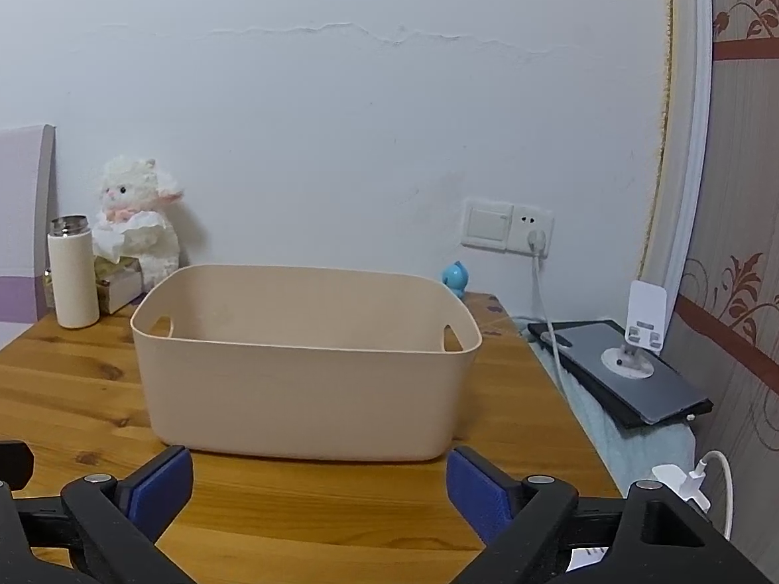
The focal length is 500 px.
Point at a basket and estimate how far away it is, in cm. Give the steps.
Pixel: (272, 360)
Edge pixels: (137, 354), (466, 371)
Span in pixels = √((466 - 137)² + (371 - 354)²) = 329 px
Physical span ≈ 26.4 cm
Depth = focal length × physical span / span in pixels = 500 × 26.4 / 329 = 40.1 cm
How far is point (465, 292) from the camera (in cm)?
89.2
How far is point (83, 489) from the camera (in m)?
0.085
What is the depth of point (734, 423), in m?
0.615
